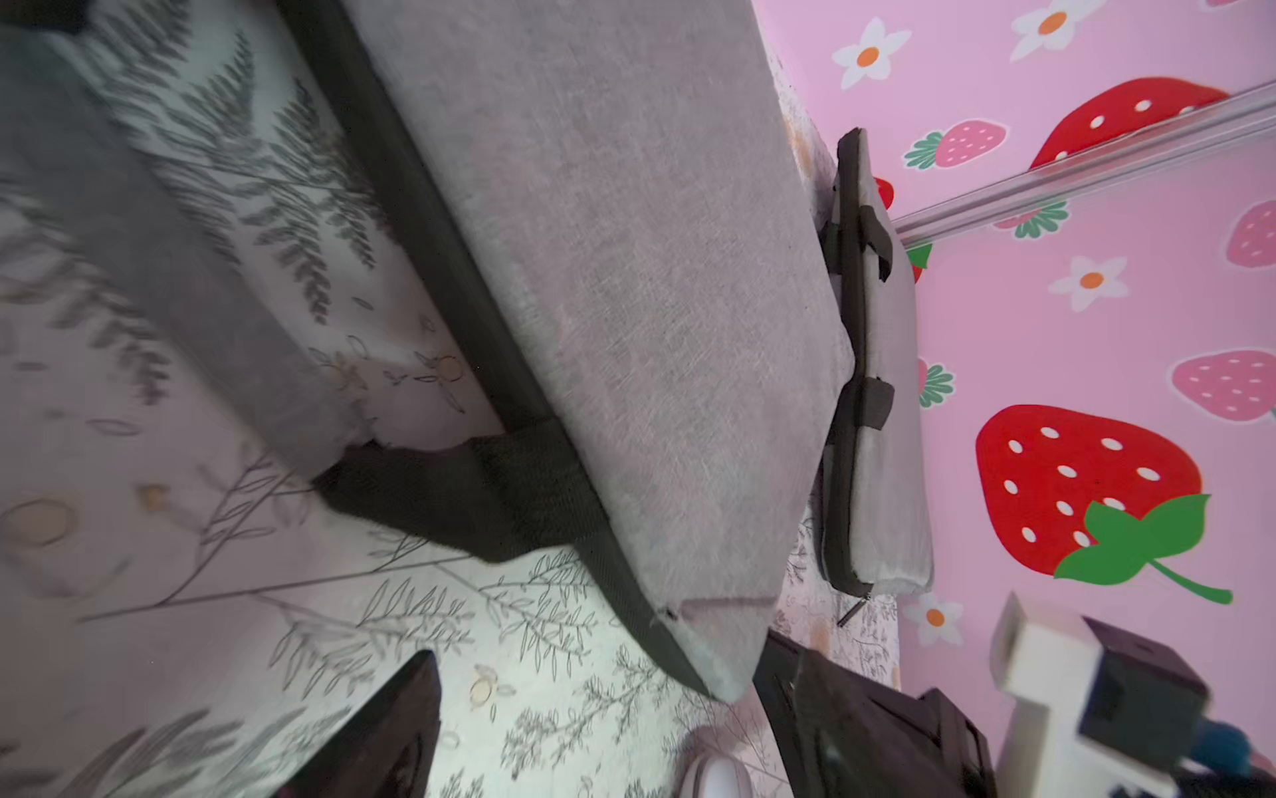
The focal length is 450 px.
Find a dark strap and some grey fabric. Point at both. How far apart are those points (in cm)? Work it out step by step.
Dark strap: pixel (498, 497), depth ≈ 11.5 cm
Grey fabric: pixel (263, 380), depth ≈ 10.8 cm
Offset in the image plane ≈ 6.2 cm
Depth offset = 11.5 - 10.8 = 0.7 cm
Distance = √(offset in the image plane² + depth offset²) = √(6.2² + 0.7²) = 6.2 cm
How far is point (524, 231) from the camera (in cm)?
11.9
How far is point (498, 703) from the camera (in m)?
0.14
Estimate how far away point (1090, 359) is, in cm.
49.2
